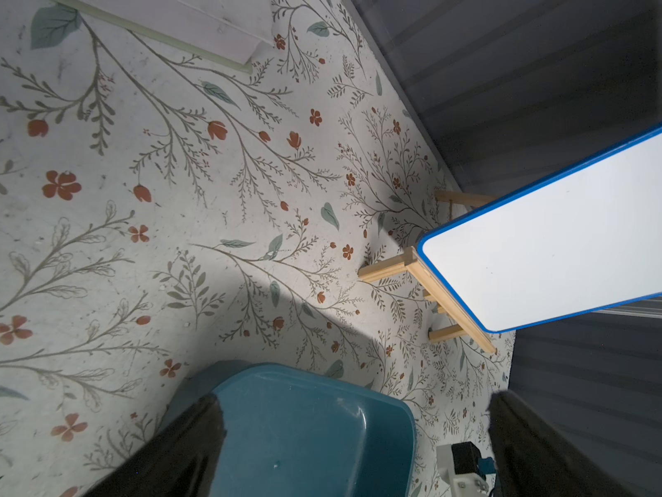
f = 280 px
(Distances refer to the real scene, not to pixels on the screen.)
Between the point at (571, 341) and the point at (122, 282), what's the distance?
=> 87.5 cm
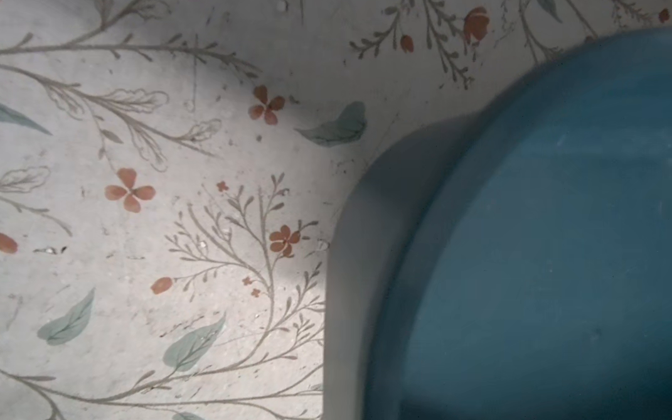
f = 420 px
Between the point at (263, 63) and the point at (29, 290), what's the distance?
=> 11.1 cm
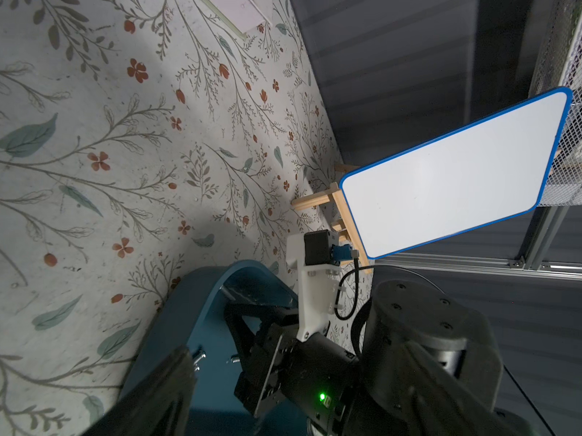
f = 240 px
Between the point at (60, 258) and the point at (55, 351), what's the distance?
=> 5.6 cm
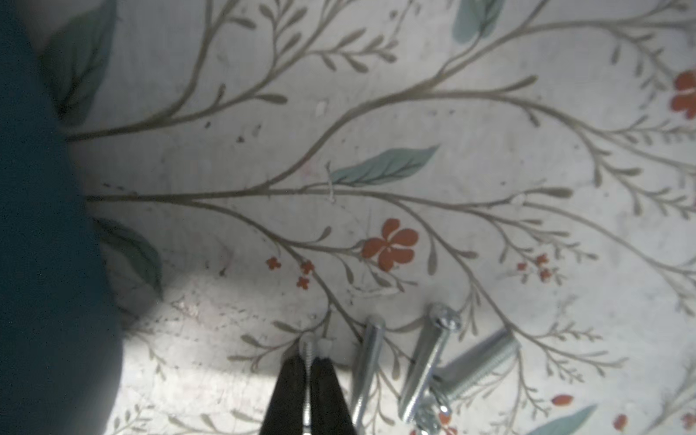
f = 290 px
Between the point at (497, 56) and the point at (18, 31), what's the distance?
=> 11.1 cm
